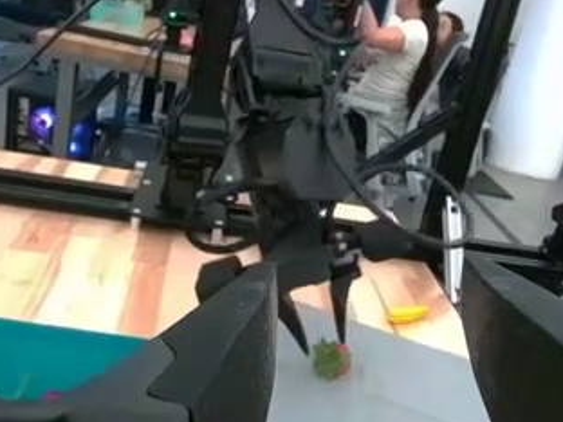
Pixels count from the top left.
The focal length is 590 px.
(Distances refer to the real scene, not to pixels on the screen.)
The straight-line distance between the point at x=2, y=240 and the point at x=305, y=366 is 38 centimeters.
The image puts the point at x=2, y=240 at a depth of 68 centimeters.
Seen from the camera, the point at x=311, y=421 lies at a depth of 50 centimeters.
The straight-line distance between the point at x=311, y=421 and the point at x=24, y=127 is 235 centimeters.
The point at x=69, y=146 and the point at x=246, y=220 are 148 centimeters apart.
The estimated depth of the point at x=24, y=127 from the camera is 251 centimeters.
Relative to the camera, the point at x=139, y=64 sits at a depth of 195 centimeters.
